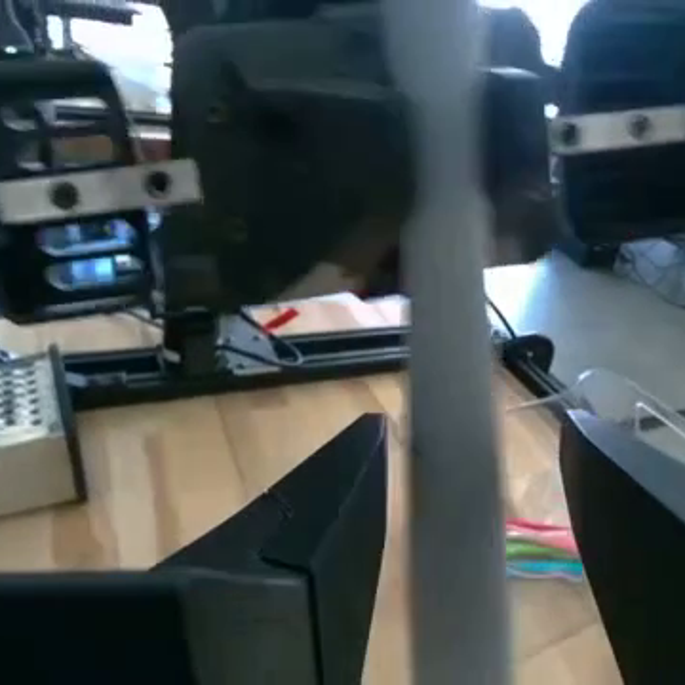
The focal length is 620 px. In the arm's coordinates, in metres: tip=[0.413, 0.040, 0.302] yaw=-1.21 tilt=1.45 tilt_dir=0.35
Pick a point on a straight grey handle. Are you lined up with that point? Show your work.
Straight grey handle: at (440, 343)
Spot straight below the gripper: (486, 444)
Offset right in the image: about -0.010 m
Offset up in the image: about -0.002 m
Image right, in the arm's axes = (cos(yaw), sin(yaw)) = (cos(-1.21), sin(-1.21)) = (0.353, -0.936)
Image up, in the arm's axes = (-sin(yaw), cos(yaw)) = (0.936, 0.353)
Move = offset right * image right + offset up * image up = -0.010 * (0.353, -0.936) + (-0.002) * (0.936, 0.353) = (-0.005, 0.009) m
Goal = tip + move = (0.413, 0.040) + (-0.005, 0.009) = (0.408, 0.049) m
Length of the move = sqrt((-0.005)^2 + 0.009^2) = 0.010 m
Lined up (within 0.02 m)? 0.010 < 0.02, so yes
